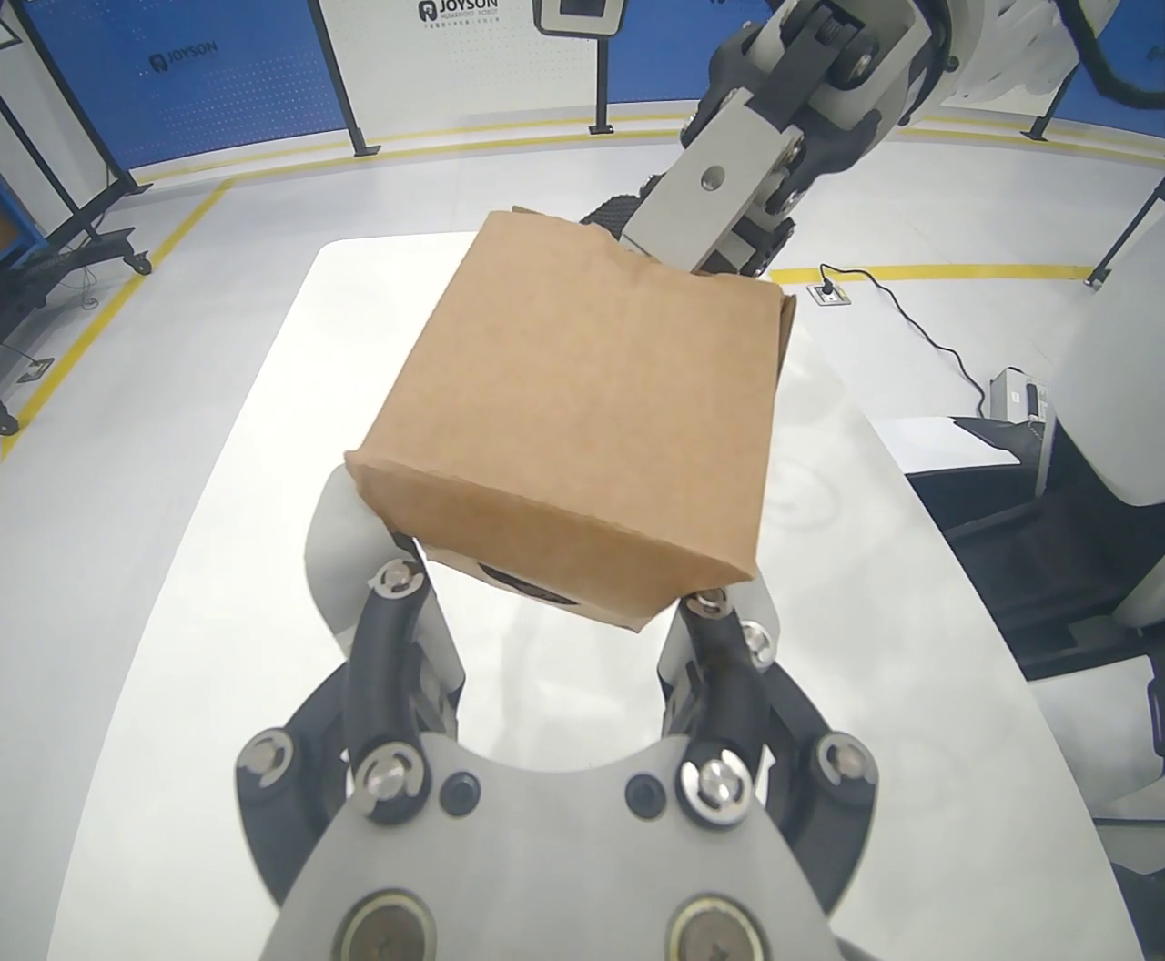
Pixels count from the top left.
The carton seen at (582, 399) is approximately 7.6cm in width.
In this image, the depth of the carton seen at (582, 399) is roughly 8.9cm.
